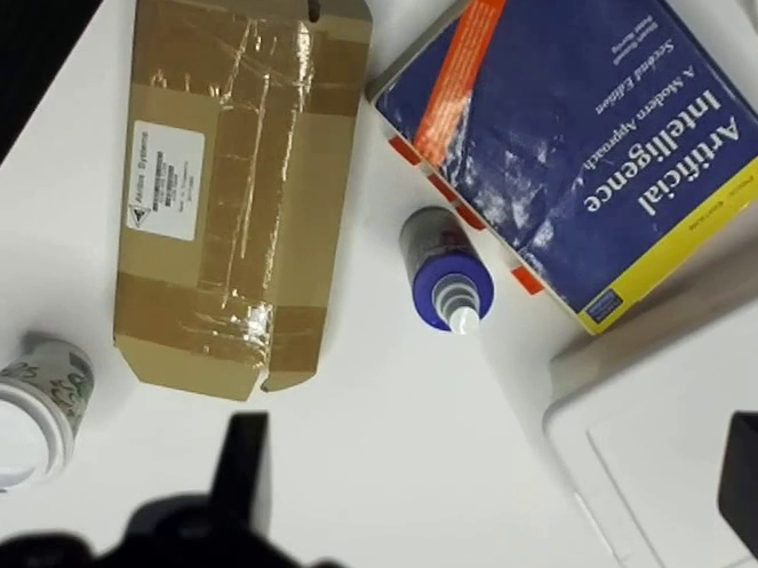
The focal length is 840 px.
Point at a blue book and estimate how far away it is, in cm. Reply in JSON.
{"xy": [587, 118], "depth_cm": 57.9}
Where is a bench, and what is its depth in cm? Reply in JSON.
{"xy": [398, 461], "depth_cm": 71.1}
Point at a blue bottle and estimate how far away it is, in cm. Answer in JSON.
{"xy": [443, 266], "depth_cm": 50.8}
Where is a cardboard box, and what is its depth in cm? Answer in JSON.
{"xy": [244, 197], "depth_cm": 57.2}
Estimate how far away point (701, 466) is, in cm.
59.3
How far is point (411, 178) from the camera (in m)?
0.622
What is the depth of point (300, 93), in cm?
54.7
